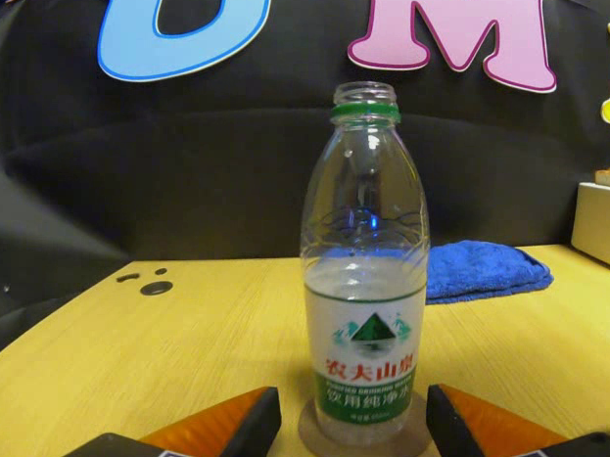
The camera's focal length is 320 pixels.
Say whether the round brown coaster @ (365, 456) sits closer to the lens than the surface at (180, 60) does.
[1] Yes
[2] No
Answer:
1
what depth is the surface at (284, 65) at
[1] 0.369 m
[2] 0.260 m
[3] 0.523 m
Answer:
1
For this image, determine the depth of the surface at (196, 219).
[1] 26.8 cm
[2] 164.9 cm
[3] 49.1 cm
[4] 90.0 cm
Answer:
3
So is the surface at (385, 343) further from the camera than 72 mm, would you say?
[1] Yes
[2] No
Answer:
1
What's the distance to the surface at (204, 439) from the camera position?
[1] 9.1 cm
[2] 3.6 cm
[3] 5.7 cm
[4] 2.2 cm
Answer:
1
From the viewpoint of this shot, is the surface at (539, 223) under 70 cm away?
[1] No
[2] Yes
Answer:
2
